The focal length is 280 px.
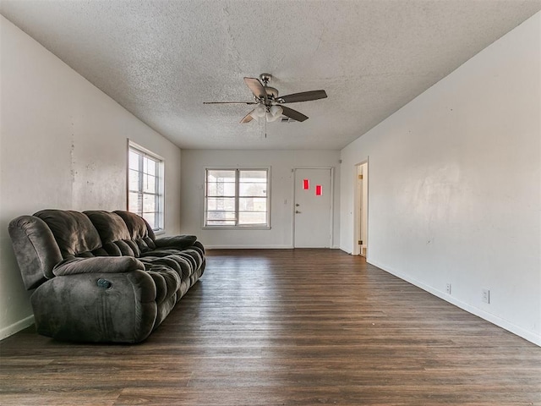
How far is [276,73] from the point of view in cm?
303

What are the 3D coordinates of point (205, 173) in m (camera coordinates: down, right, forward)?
(-0.74, -1.65, 7.14)

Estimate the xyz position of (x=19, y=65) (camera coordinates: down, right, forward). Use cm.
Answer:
(-116, -212, 237)

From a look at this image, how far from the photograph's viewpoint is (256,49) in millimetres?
2578

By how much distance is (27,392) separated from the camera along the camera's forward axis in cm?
158

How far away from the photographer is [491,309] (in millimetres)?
2557

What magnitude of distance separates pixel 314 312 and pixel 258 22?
2.65 metres

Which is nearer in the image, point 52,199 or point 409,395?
point 409,395

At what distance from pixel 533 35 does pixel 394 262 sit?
3.13 metres

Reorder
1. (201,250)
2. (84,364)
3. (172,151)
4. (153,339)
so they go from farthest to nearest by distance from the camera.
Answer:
(172,151), (201,250), (153,339), (84,364)

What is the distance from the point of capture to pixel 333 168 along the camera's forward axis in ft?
23.5

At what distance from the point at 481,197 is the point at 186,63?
10.4ft

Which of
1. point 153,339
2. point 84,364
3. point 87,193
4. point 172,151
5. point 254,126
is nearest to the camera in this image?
point 84,364

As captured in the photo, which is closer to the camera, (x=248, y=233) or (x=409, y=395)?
(x=409, y=395)

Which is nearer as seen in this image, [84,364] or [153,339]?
[84,364]

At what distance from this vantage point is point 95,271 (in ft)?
6.94

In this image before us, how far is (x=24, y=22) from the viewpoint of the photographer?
7.41 ft

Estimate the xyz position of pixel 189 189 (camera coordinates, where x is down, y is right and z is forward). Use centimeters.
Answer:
(-35, -204, 708)

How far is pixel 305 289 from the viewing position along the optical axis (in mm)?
3594

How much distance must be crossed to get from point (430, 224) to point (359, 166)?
305 centimetres

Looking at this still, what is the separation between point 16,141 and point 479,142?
4.16 m

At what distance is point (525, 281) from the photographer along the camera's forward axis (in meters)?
2.24

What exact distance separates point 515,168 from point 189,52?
304 centimetres
